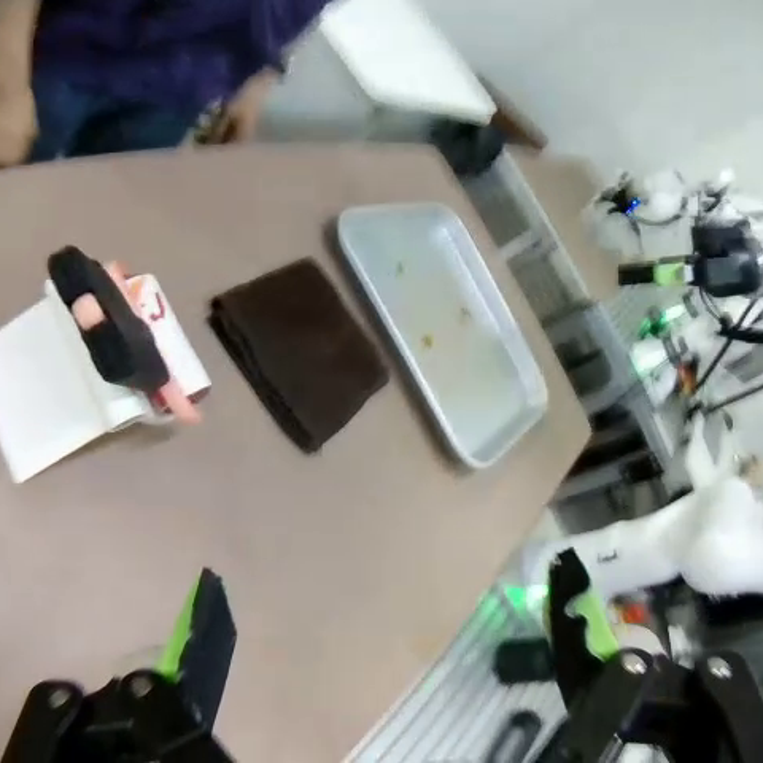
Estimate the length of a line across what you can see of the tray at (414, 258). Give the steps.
Physical span ~ 36.7 cm
Opposite edges: (385, 205), (515, 440)
Span in pixels = sqrt((515 - 385)**2 + (440 - 205)**2) = 269 px
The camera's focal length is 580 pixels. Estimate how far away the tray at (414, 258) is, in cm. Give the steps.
Depth = focal length * physical span / span in pixels = 580 * 36.7 / 269 = 79.1 cm
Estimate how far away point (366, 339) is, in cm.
64.1
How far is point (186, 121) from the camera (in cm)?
67.2
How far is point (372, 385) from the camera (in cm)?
62.0
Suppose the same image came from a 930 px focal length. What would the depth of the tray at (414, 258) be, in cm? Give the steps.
Depth = focal length * physical span / span in pixels = 930 * 36.7 / 269 = 126.9 cm
